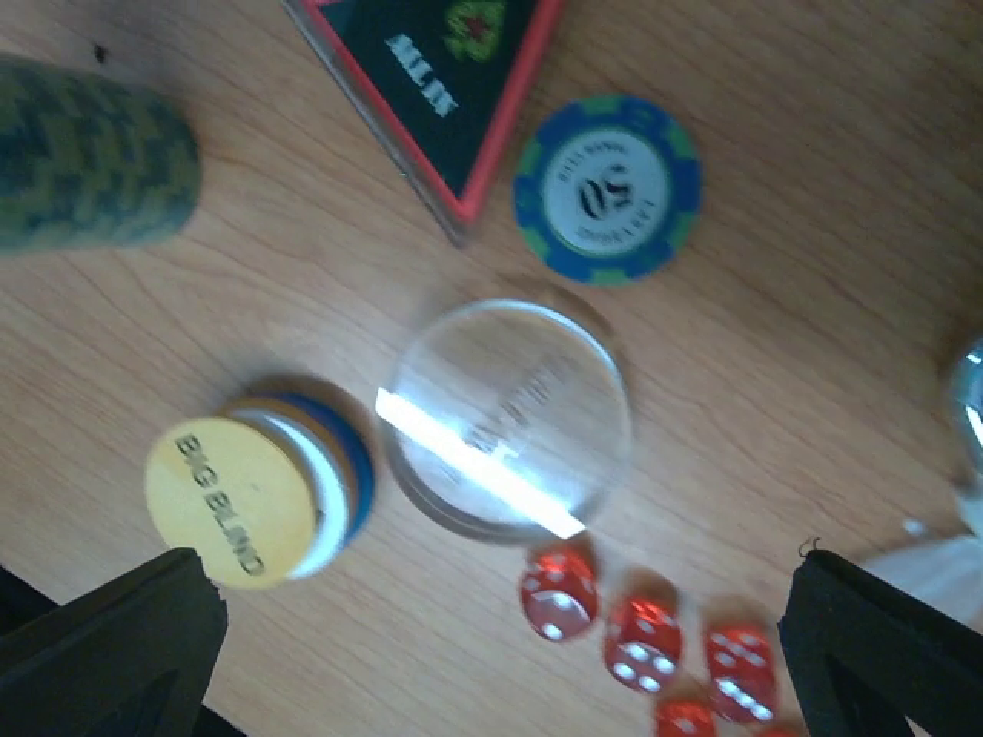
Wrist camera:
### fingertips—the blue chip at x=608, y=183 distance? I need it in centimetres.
8.5 centimetres.

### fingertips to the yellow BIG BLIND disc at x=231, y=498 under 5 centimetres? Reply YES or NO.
NO.

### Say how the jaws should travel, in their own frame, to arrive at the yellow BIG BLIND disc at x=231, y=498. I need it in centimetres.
Left: 6.7 centimetres, down: 2.3 centimetres, forward: 4.9 centimetres.

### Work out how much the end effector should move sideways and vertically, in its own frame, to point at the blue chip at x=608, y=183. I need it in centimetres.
Right: 2.3 centimetres, up: 5.1 centimetres.

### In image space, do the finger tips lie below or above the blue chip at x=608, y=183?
Below.

